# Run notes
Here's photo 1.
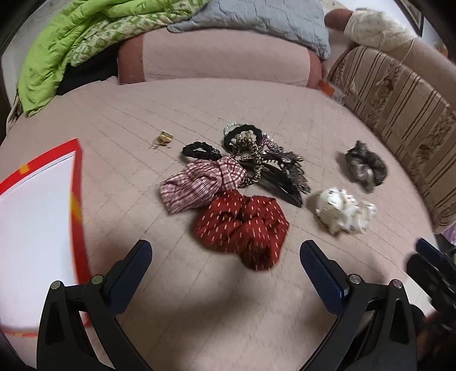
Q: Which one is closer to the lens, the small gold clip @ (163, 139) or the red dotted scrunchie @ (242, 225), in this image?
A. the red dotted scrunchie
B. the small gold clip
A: A
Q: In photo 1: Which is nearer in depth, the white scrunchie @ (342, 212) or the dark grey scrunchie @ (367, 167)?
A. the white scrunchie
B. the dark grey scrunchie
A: A
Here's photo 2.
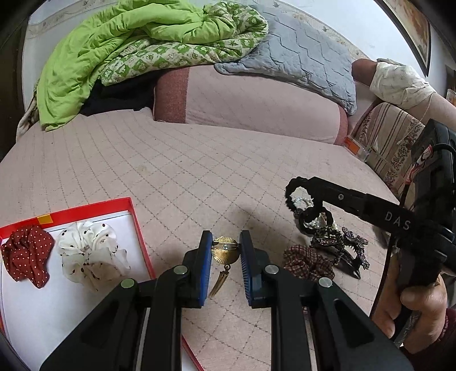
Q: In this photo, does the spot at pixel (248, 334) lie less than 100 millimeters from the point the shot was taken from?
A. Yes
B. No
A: B
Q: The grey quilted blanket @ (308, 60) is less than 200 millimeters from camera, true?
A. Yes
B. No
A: B
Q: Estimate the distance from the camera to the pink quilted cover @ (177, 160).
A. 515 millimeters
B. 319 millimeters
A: B
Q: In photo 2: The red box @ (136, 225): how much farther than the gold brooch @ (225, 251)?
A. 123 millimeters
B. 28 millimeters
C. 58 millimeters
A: C
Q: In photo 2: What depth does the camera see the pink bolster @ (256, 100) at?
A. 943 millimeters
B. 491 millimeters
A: B
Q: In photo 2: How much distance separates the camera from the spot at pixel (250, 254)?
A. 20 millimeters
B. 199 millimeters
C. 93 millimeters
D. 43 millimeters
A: C
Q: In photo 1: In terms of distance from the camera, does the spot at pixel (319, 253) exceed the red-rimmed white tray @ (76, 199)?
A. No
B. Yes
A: A
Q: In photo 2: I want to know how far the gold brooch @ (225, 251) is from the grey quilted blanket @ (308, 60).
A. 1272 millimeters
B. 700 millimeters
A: B
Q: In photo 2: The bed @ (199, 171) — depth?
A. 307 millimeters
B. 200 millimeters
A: A
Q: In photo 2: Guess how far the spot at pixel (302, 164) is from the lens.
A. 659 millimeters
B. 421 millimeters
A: B
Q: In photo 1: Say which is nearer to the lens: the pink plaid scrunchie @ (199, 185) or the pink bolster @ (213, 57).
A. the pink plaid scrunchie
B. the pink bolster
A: A
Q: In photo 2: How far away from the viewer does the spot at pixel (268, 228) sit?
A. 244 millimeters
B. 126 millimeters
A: A
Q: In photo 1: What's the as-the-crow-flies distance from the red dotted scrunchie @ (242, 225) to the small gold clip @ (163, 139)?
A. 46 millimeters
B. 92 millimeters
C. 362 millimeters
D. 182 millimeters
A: D
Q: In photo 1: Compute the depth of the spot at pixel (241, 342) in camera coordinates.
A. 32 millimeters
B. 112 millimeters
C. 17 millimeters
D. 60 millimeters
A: B
